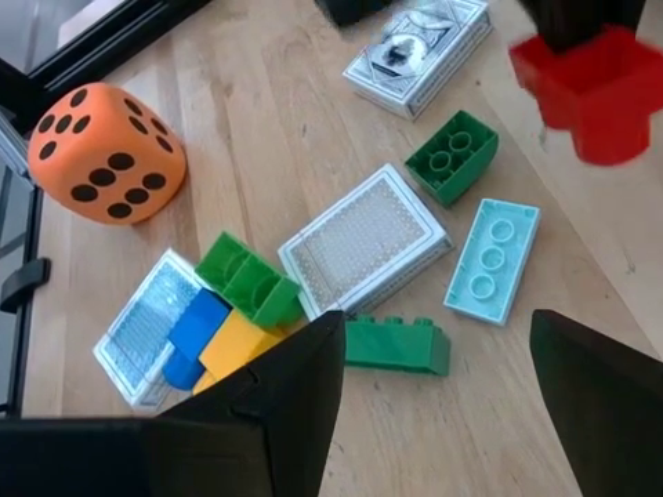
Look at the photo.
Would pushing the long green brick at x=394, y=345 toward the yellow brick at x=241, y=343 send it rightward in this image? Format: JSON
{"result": "no"}
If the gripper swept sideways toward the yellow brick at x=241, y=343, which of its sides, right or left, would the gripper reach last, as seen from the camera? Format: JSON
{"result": "left"}
